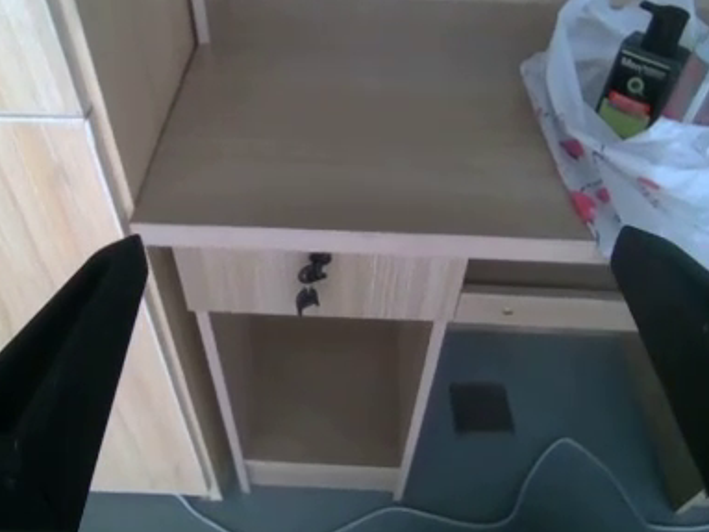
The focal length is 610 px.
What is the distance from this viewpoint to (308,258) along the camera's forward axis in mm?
585

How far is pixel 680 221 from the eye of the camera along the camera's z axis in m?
0.510

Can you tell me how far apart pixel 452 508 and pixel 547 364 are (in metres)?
0.364

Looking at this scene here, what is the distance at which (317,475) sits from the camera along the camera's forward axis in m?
1.013

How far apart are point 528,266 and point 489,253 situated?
0.092 meters

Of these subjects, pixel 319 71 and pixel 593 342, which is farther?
pixel 593 342

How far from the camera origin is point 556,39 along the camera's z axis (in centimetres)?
62.4

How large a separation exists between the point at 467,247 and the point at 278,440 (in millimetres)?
581

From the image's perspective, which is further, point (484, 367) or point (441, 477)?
point (484, 367)

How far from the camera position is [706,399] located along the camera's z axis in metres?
0.101

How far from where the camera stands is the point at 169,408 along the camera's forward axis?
2.514 ft

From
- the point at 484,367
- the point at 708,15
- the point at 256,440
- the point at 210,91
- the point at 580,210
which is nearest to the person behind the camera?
the point at 580,210

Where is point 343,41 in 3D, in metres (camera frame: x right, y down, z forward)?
(-0.015, -0.277, 0.758)

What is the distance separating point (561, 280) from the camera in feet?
2.138

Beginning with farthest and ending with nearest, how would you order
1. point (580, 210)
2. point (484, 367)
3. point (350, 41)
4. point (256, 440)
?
point (484, 367) > point (256, 440) > point (350, 41) > point (580, 210)

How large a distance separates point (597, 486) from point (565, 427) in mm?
115

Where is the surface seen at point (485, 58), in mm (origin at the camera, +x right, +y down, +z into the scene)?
(158, -252, 754)

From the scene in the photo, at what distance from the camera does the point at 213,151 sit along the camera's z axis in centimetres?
61.2

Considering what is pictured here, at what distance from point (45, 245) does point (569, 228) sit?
487 millimetres

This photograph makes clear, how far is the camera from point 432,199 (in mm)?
588

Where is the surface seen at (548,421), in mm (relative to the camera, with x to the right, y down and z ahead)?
(367, 296, 1172)

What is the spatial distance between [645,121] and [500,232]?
215mm

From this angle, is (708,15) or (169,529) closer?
(708,15)
